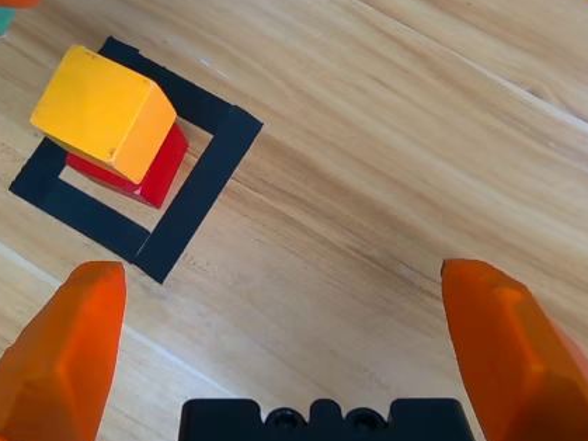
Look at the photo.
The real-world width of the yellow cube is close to 51 millimetres.
